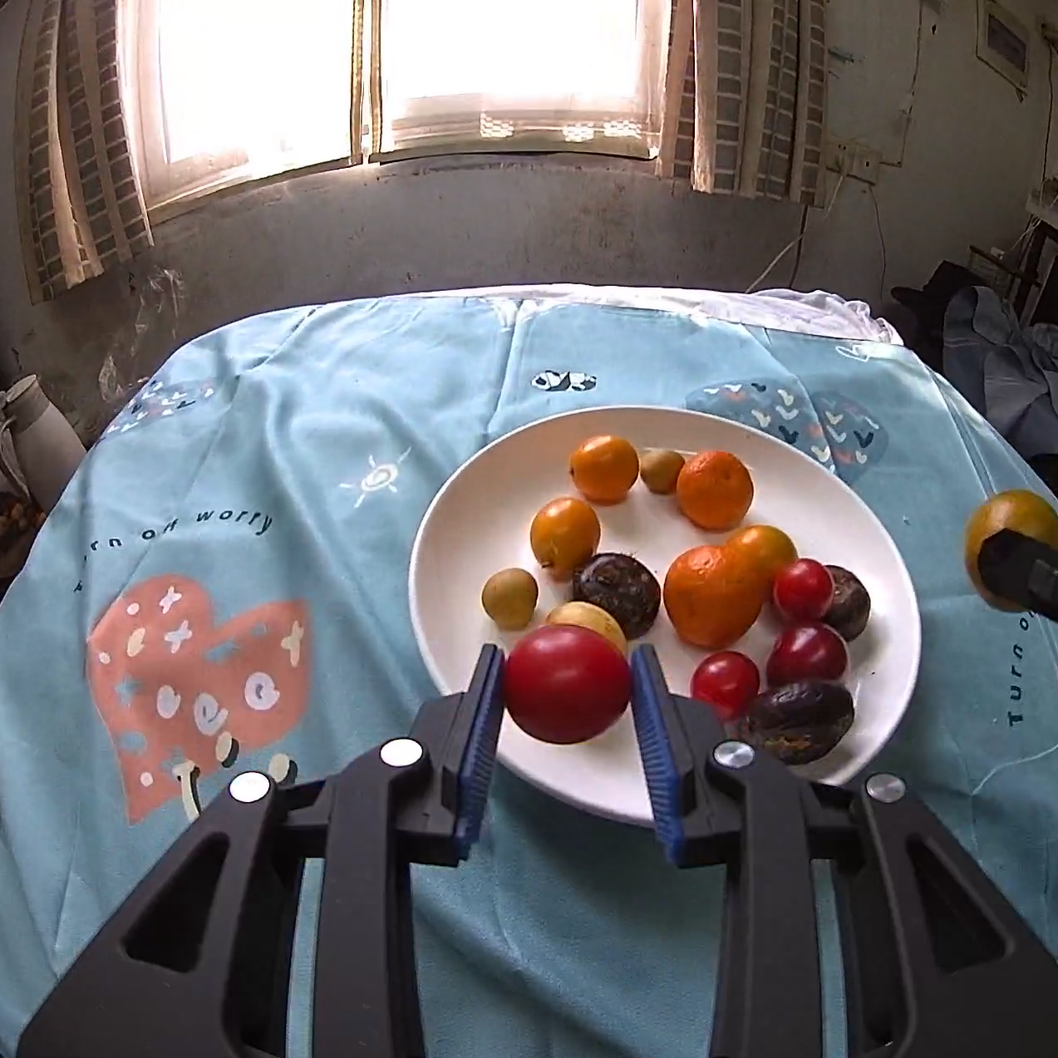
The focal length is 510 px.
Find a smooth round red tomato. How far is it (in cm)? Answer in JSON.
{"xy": [567, 694], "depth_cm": 11.1}
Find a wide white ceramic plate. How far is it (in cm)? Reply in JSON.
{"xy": [855, 516], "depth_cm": 26.9}
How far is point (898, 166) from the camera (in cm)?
80.3
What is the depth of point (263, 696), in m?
0.197
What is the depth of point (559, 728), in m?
0.112
